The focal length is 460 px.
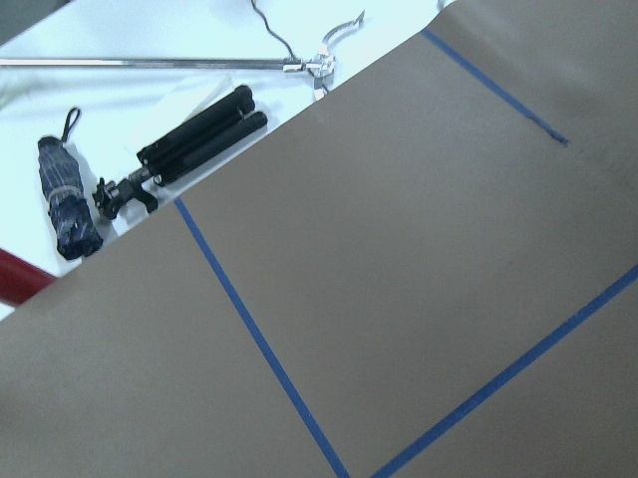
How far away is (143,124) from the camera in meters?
0.662

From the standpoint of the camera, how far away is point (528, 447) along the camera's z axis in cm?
39.7

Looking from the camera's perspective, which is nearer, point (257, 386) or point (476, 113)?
point (257, 386)

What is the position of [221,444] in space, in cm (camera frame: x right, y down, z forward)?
(-9.2, 19.2, 43.9)

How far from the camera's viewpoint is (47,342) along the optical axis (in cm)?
50.9

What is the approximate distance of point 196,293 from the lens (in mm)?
502

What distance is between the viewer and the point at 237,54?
720 mm

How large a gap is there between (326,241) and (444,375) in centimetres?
17.9

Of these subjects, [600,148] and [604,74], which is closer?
[600,148]

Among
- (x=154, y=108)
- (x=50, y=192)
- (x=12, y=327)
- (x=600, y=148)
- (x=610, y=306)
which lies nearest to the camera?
(x=610, y=306)

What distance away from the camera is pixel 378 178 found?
20.45 inches

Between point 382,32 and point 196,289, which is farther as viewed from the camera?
point 382,32

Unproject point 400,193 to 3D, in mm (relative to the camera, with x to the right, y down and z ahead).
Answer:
(88, -53, 508)

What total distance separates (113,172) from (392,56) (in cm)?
40.6

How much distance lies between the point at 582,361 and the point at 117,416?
448 mm

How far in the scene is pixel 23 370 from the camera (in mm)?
500

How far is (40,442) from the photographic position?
46.7 cm

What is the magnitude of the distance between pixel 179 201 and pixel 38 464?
0.307m

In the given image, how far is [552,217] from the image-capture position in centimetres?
47.1

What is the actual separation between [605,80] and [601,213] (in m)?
0.169

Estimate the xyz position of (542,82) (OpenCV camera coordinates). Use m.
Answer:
(0.257, -0.184, 0.533)

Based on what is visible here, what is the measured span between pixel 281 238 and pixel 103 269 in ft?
0.691

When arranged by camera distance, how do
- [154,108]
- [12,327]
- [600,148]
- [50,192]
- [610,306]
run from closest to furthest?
[610,306] < [600,148] < [12,327] < [50,192] < [154,108]
